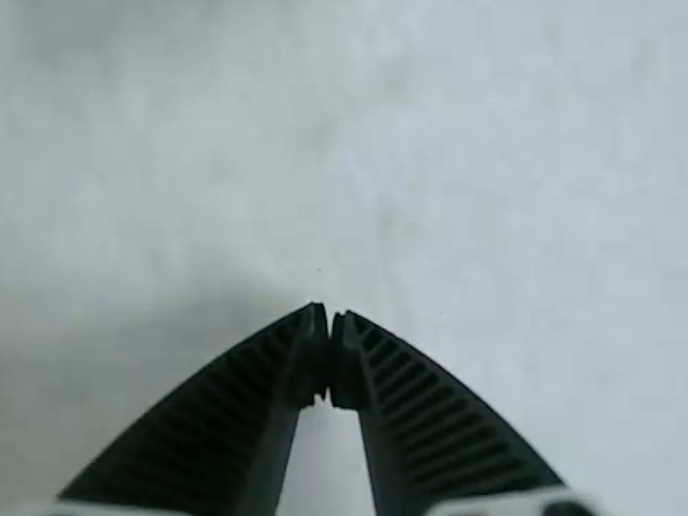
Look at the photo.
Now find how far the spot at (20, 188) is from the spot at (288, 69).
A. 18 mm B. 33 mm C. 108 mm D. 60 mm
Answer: D.
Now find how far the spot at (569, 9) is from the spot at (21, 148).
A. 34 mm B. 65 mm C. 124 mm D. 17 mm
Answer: C.
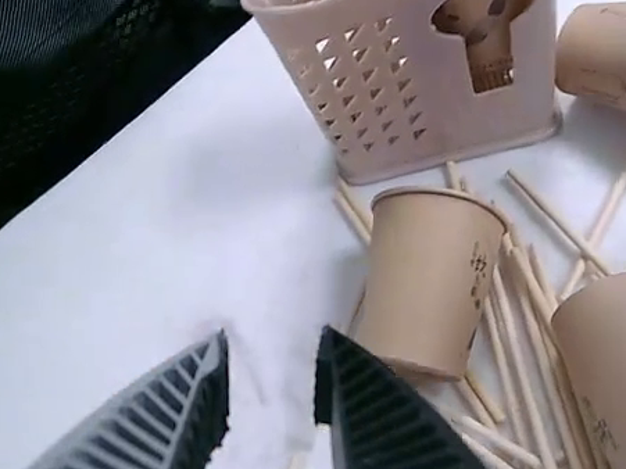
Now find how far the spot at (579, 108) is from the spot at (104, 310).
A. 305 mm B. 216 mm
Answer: A.
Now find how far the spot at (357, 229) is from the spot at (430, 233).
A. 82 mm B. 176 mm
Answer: A.
